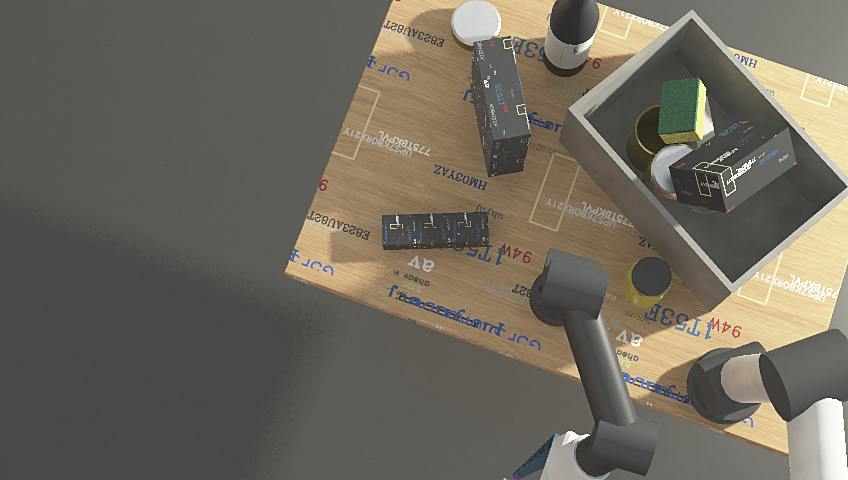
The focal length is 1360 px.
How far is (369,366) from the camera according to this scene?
2.959 meters

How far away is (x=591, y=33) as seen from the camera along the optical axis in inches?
84.69

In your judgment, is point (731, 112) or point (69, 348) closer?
point (731, 112)

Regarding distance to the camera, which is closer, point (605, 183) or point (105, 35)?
point (605, 183)

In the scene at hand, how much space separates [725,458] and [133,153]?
4.818 ft

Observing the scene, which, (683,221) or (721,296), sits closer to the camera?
(721,296)

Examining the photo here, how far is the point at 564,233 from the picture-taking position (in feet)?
7.403

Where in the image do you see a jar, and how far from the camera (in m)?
(647, 282), 2.136 m

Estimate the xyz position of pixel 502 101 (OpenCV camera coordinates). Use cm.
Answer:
(12.1, -21.3, 209.0)

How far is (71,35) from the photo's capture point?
10.296 feet

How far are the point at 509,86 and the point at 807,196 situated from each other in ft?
1.804

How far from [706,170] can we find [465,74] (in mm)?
490

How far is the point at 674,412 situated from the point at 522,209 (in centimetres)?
41.3

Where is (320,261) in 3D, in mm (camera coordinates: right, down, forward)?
(-171, 36, 2249)

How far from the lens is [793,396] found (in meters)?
1.689

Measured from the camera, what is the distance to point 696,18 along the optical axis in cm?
215.9

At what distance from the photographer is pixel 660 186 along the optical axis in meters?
2.134

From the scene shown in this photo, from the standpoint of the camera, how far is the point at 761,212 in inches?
88.92
